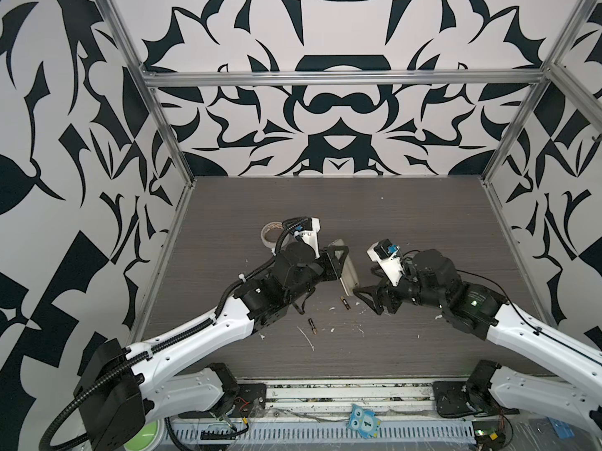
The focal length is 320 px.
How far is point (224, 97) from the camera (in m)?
1.009
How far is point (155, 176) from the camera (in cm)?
105.0
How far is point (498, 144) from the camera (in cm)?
116.0
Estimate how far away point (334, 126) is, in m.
1.106
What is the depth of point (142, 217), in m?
0.981
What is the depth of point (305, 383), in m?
0.784
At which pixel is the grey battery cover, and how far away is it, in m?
(278, 363), 0.814 m
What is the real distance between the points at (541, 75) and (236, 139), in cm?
99.6
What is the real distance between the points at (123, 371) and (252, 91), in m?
0.827
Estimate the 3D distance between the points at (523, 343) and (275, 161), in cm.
96.0
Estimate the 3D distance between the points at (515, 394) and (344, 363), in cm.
38.2
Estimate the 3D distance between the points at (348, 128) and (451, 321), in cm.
74.8
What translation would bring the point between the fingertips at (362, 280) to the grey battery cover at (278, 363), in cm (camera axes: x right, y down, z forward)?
-20.7, 23.1, 7.5
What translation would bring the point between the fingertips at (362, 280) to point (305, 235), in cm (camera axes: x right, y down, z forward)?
-13.0, -11.1, -6.0
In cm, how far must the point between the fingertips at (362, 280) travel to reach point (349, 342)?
22.0
